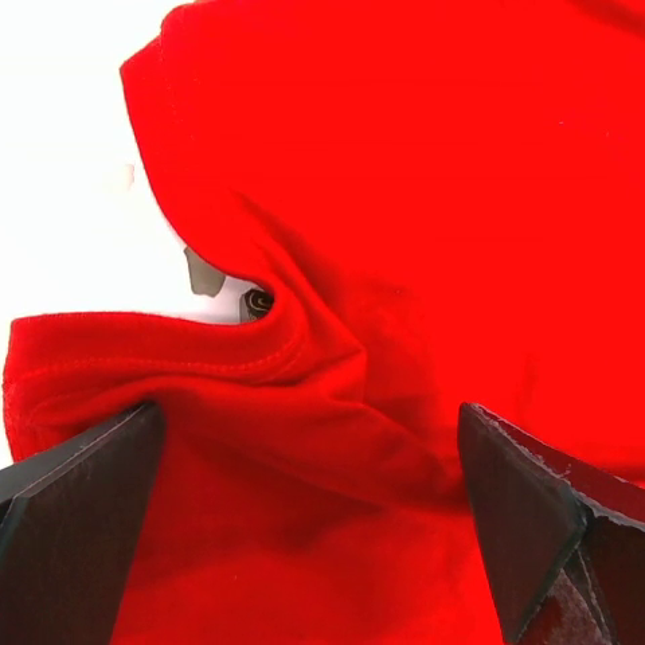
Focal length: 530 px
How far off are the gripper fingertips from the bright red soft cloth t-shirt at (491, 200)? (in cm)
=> 9.2 centimetres
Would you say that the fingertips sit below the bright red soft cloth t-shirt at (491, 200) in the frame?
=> yes
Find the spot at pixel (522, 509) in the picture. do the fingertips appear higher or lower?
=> higher
